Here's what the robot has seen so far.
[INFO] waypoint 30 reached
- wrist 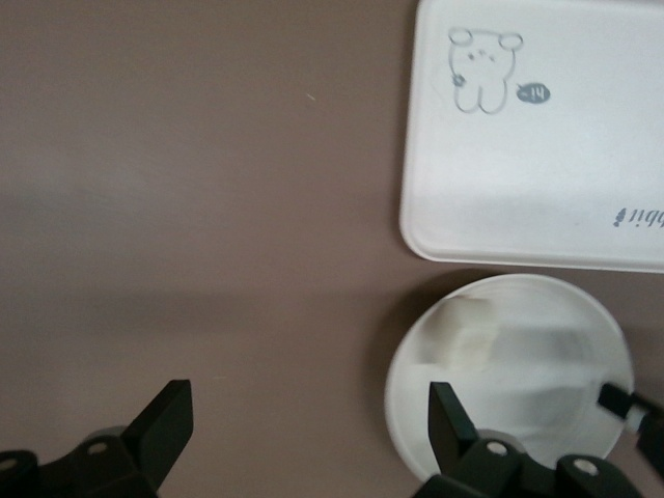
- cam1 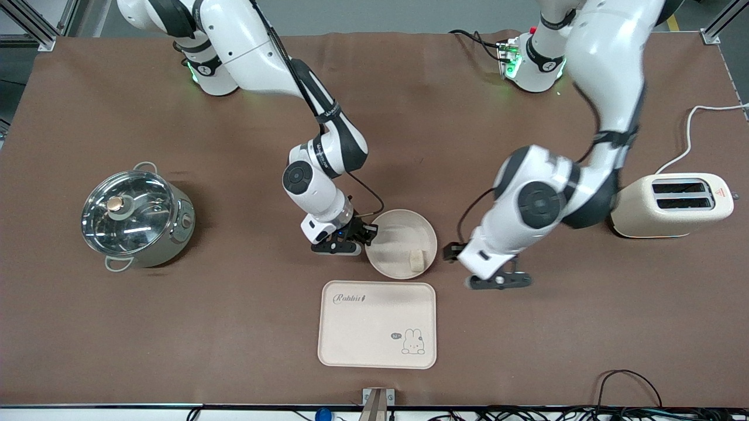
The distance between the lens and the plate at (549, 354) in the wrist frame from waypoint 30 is 35.8 cm.
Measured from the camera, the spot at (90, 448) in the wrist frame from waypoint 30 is 10.3 cm away.
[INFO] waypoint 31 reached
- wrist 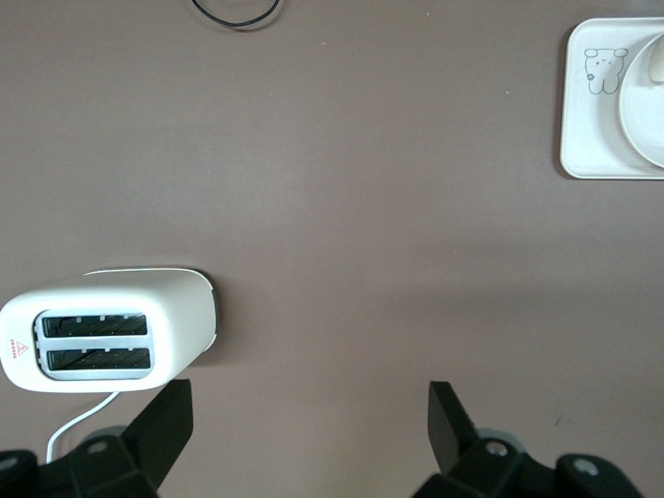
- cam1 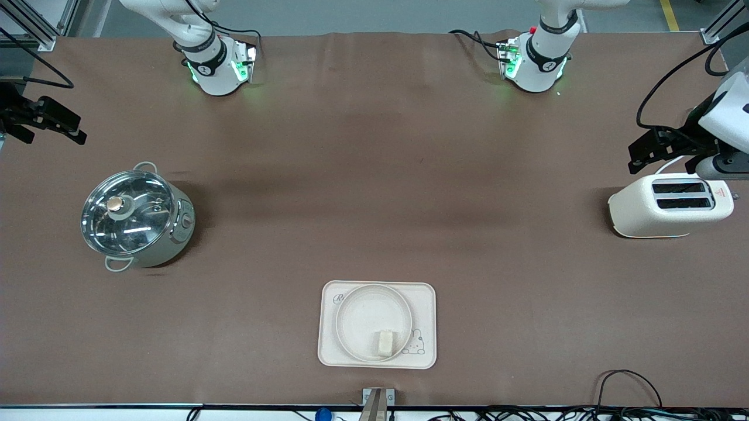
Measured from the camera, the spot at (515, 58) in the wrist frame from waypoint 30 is 31.6 cm away.
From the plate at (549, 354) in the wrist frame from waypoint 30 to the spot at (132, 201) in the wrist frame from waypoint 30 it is 37.9 cm.
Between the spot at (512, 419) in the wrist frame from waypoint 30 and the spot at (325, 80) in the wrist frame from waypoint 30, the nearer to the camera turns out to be the spot at (325, 80) in the wrist frame from waypoint 30.
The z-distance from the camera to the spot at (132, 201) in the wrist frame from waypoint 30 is 31.7 cm.
